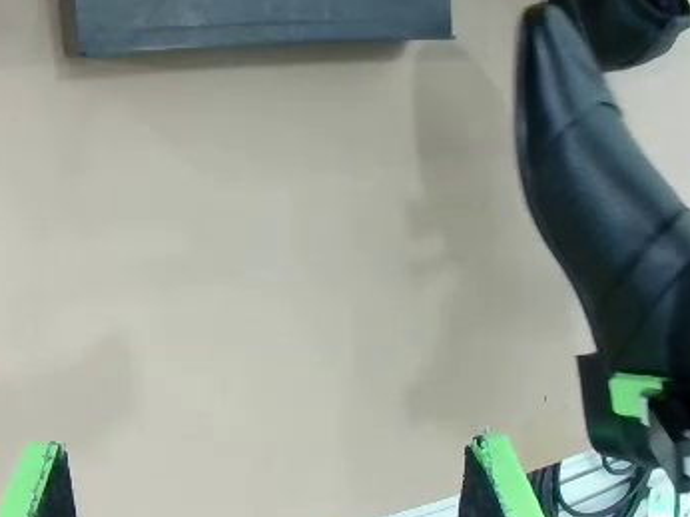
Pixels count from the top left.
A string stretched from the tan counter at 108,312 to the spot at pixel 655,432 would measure 12 in.
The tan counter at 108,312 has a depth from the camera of 15 in.
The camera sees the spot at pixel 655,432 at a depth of 13 in.
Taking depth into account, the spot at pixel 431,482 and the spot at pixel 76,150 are 12 in apart.
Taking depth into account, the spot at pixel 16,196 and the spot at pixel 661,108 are 19 in apart.
